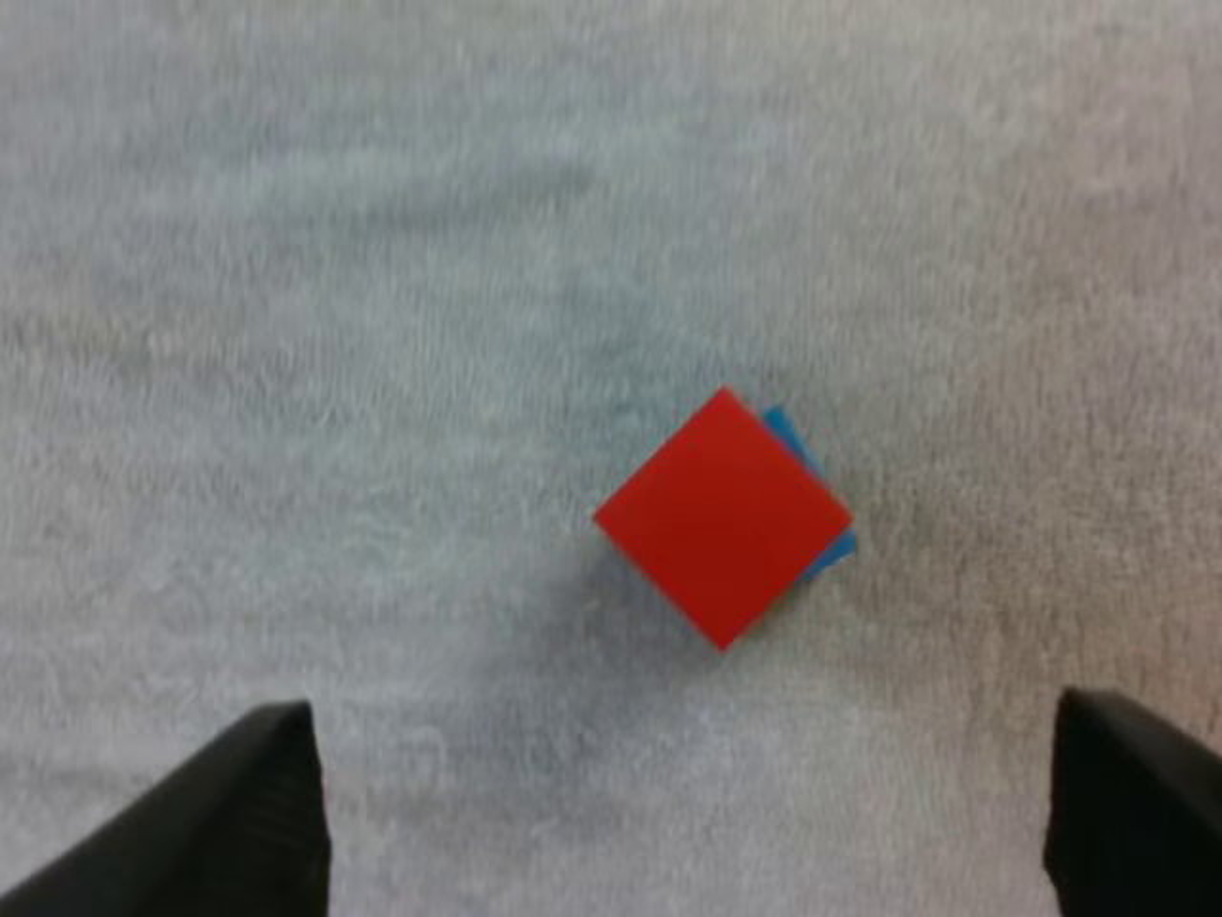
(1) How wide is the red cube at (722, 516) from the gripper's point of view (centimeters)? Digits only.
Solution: 3.8
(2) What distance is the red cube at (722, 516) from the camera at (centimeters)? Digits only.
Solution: 23.9
